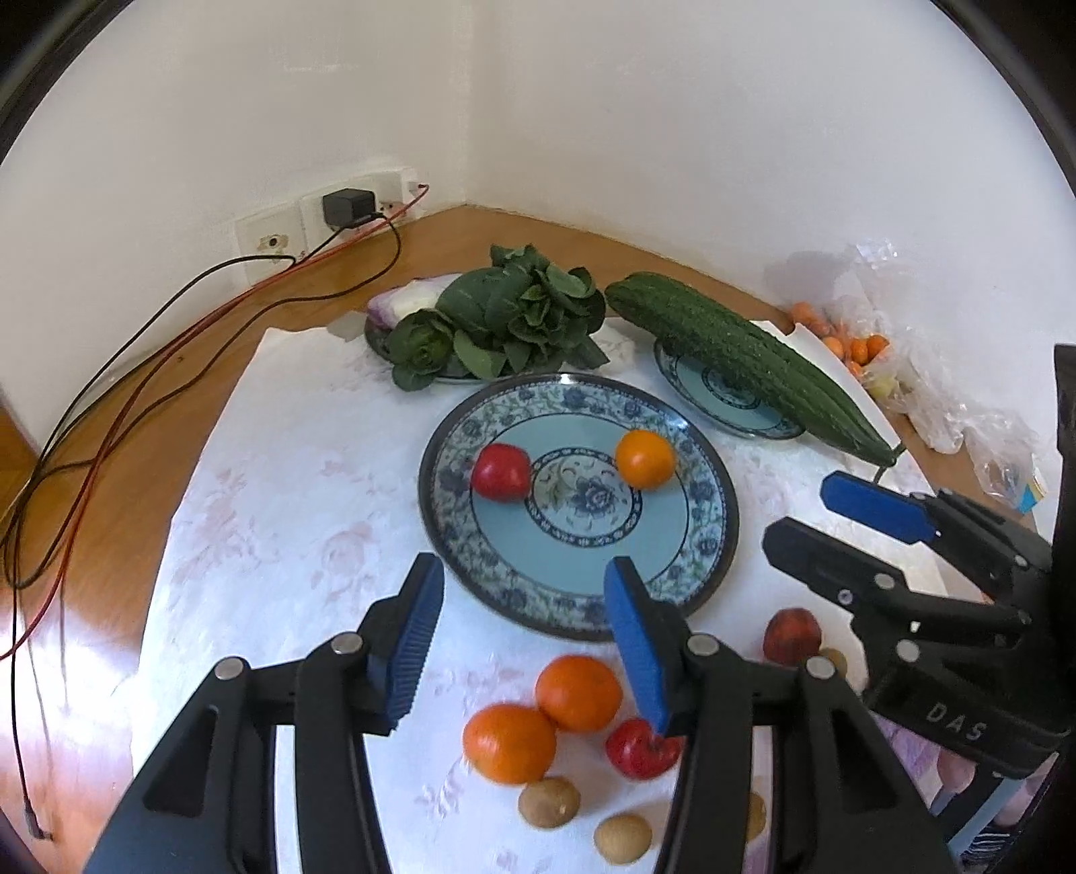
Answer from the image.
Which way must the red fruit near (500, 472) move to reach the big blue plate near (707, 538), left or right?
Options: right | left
right

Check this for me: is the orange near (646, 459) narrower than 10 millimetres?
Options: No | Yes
No

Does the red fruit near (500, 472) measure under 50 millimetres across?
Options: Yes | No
Yes

